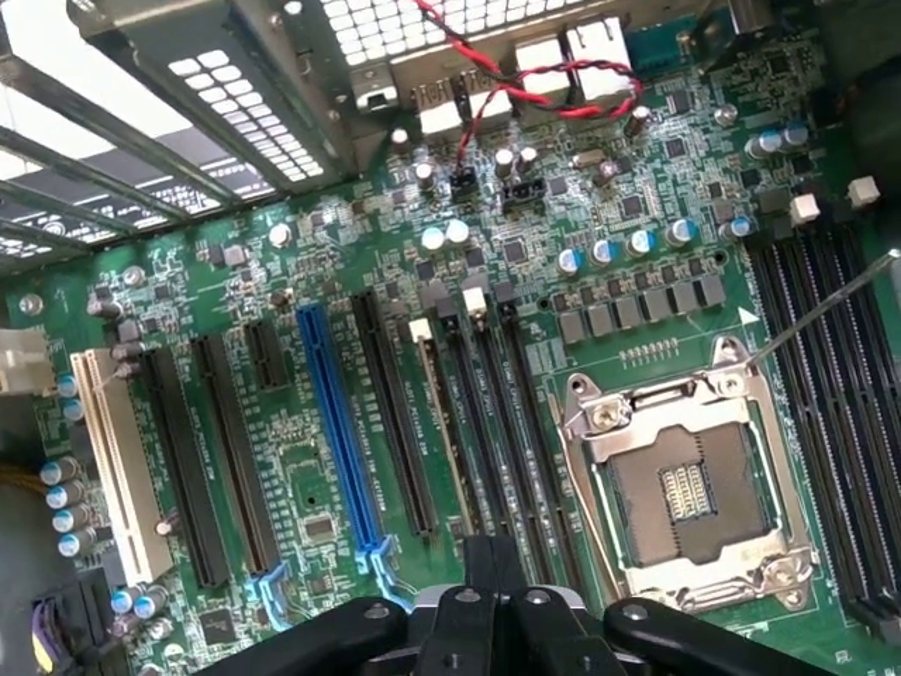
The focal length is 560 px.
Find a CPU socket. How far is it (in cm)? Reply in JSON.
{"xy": [680, 471], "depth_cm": 20.2}
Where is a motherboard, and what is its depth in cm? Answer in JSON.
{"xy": [399, 362], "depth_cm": 20.6}
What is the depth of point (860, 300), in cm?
19.5
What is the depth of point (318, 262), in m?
0.21
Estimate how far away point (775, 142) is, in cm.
19.4
